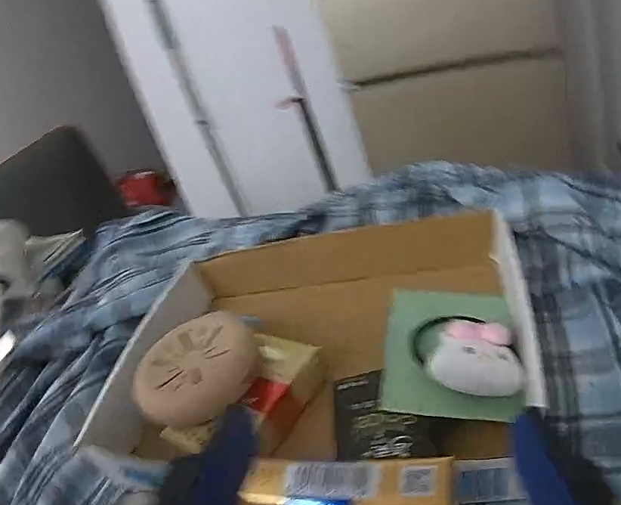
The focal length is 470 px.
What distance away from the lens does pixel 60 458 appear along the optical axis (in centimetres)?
25.3

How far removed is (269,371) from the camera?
0.252m

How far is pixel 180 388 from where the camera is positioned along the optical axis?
23.6 centimetres

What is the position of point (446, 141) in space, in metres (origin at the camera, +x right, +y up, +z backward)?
(0.320, 0.272, -1.067)

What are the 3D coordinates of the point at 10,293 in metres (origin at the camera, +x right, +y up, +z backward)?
(-0.349, -0.038, -0.453)

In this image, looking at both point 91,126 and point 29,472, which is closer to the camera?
point 29,472

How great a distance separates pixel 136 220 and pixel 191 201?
4.955 feet

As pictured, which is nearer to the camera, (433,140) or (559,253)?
(559,253)

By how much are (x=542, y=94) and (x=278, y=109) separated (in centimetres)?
98.0

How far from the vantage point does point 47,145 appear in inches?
34.38

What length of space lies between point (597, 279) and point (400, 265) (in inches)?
5.35

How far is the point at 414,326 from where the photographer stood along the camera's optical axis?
0.246 metres

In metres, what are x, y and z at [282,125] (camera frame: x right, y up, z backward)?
(-0.113, 0.473, -1.688)

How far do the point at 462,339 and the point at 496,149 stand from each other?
0.968 meters

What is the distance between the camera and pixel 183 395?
0.231m

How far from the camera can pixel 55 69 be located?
2.626 meters

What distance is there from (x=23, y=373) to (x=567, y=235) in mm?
475

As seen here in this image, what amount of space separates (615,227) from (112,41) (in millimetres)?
3693

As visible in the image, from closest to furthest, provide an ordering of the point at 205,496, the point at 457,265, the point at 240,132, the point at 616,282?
the point at 205,496, the point at 616,282, the point at 457,265, the point at 240,132

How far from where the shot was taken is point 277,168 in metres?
1.797

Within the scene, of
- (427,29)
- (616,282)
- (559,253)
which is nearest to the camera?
(616,282)

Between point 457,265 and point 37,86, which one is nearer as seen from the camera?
point 457,265

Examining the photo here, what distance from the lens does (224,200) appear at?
1.934 m
